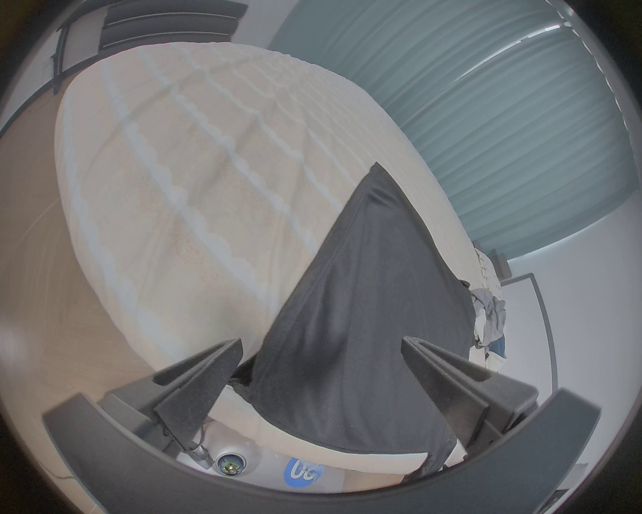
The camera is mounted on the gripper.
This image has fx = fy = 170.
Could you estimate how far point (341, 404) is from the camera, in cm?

12.9cm

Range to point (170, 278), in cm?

10.0cm

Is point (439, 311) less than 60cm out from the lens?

Yes

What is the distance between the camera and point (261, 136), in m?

0.190m

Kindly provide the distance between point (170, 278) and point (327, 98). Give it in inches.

21.8in

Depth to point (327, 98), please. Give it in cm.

38.2cm

